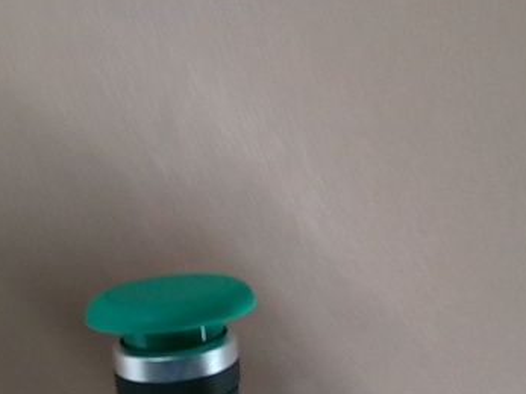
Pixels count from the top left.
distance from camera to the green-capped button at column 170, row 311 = 132 mm
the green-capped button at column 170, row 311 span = 39 mm
